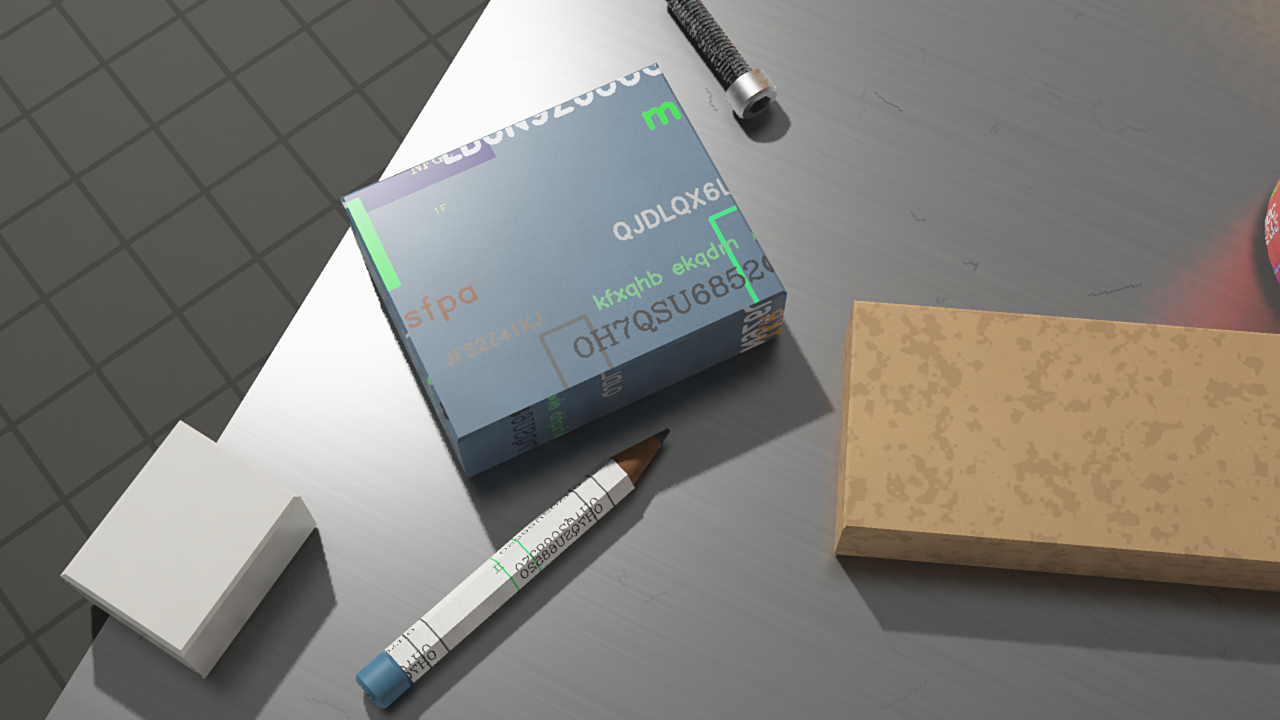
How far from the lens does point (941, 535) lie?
420mm

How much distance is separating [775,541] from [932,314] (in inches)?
2.63

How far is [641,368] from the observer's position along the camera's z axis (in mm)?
436

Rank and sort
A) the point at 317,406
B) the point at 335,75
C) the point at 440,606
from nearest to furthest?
1. the point at 440,606
2. the point at 317,406
3. the point at 335,75

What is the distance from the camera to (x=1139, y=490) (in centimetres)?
42.3

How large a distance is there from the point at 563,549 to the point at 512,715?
41 millimetres

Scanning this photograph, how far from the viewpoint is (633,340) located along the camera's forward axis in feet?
1.418

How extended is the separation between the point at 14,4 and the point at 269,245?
105 mm

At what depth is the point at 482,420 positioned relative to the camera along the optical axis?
42.5 centimetres

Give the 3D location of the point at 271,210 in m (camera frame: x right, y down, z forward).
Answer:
(-0.097, -0.039, 0.477)

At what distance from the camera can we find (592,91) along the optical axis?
1.499ft

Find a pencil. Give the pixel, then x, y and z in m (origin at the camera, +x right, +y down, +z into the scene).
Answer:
(505, 573), at (-0.032, 0.050, 0.430)

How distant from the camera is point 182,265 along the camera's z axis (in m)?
0.471

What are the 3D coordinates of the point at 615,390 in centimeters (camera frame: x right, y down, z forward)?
(-0.6, 0.7, 44.2)

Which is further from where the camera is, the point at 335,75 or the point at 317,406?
the point at 335,75

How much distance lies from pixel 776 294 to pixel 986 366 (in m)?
0.053

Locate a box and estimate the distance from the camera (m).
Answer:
[565,267], 0.439 m

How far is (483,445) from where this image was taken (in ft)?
1.420

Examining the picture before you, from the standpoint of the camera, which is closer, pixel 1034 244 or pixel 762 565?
pixel 762 565
